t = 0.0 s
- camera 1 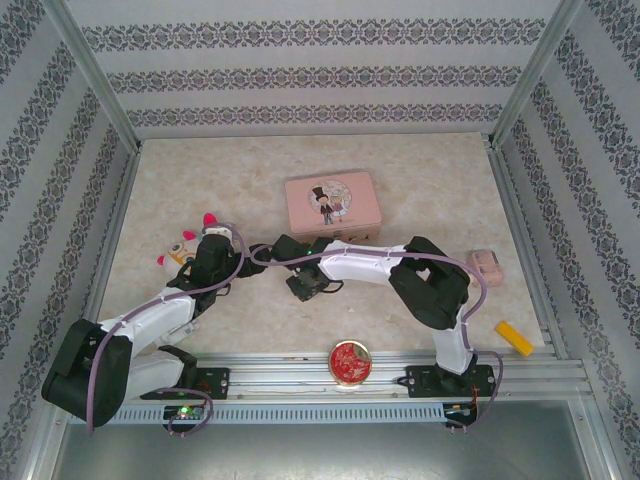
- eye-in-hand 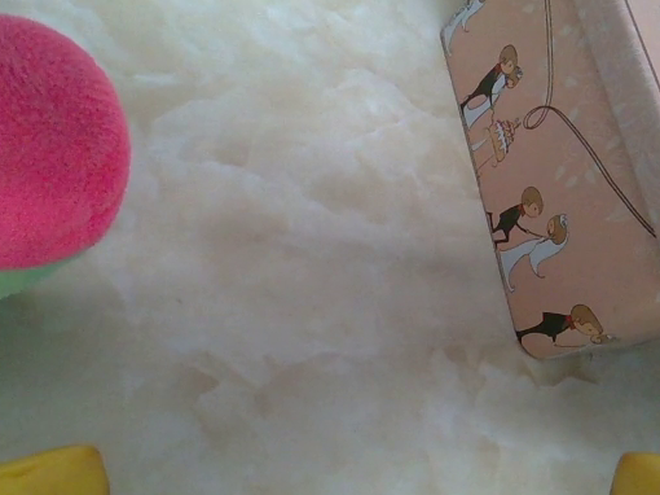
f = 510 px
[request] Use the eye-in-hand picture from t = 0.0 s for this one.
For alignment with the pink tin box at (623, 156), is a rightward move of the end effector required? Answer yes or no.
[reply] yes
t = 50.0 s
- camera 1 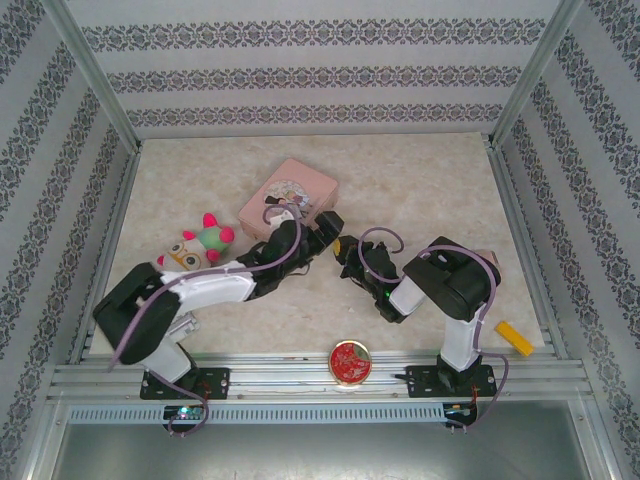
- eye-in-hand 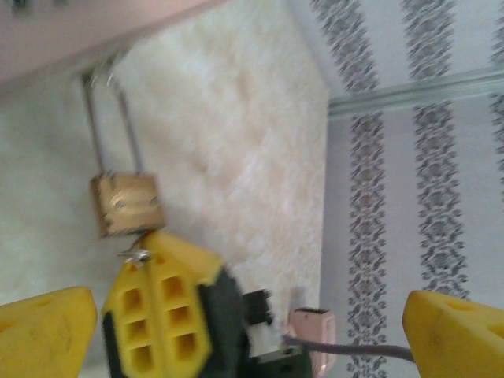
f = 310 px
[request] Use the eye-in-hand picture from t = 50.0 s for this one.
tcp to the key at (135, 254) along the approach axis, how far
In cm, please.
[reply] approx. 3.9 cm
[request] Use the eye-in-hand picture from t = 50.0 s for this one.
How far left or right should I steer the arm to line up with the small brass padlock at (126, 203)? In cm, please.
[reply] left 5.3 cm
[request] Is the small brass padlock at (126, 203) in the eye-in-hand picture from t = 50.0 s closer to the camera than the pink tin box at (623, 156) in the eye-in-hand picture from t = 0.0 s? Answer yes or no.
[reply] yes
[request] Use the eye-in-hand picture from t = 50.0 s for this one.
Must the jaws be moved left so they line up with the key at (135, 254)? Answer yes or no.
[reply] yes
